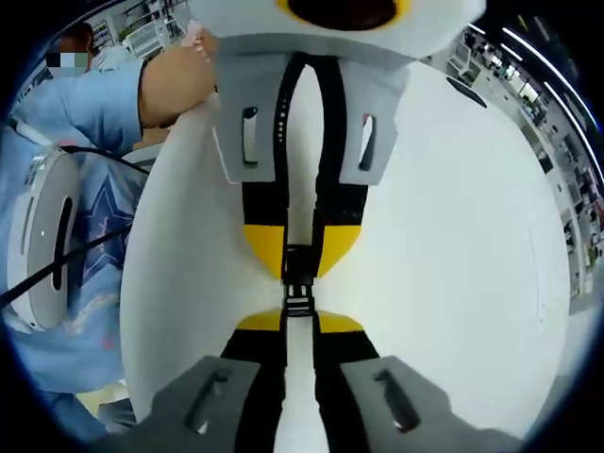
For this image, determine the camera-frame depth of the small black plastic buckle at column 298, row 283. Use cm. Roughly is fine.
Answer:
13 cm
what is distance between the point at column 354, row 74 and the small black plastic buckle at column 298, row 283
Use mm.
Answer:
124 mm
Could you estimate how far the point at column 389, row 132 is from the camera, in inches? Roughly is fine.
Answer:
3 in
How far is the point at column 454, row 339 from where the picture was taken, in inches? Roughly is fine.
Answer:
5 in
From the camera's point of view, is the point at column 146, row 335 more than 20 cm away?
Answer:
no
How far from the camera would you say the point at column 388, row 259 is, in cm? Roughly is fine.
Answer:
14 cm
